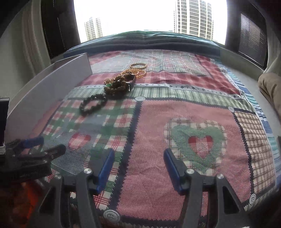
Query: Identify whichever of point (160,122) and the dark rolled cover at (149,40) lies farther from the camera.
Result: That's the dark rolled cover at (149,40).
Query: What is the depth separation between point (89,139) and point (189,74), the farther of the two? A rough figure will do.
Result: Something like 14 cm.
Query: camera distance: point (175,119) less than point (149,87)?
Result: yes
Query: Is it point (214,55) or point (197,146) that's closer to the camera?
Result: Point (197,146) is in front.
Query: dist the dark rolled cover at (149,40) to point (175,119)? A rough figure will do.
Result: Around 57 cm.
